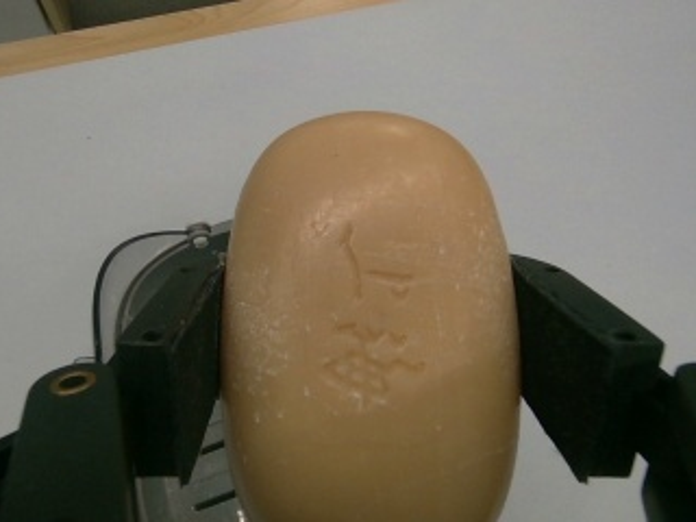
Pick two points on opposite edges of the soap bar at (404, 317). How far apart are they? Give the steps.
Actual span ≈ 5.1 cm
Edge pixels: (222, 317), (514, 317)
Apparent span = 514 - 222 = 292 px
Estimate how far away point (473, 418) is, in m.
0.073
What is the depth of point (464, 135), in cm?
28.9
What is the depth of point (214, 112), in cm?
29.6
